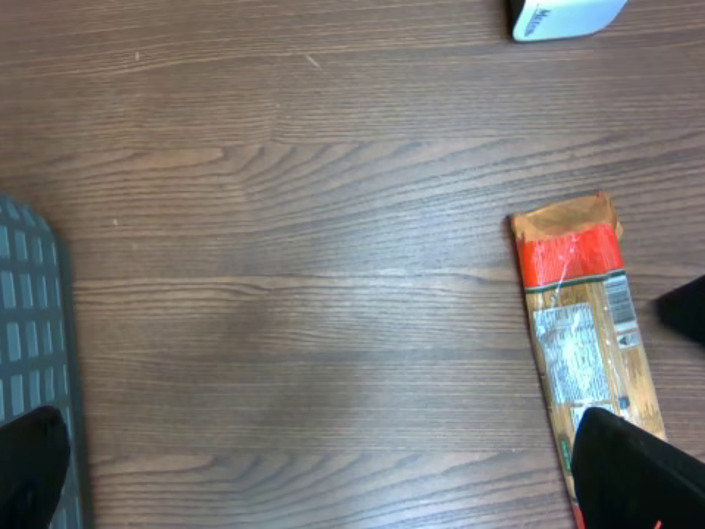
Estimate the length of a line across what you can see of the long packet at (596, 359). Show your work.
Physical span ≈ 8.7 cm
Edge pixels: (539, 371), (644, 349)
Span in the image = sqrt((644 - 539)^2 + (371 - 349)^2) = 107 px
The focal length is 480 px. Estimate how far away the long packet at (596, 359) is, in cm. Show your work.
Distance from the camera = focal length * physical span / span in the image = 480 * 8.7 / 107 = 39.0 cm
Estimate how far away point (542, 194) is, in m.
0.435
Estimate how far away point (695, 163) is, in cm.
43.0
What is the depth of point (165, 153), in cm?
45.8
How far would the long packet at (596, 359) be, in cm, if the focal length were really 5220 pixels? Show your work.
Distance from the camera = focal length * physical span / span in the image = 5220 * 8.7 / 107 = 424.4 cm
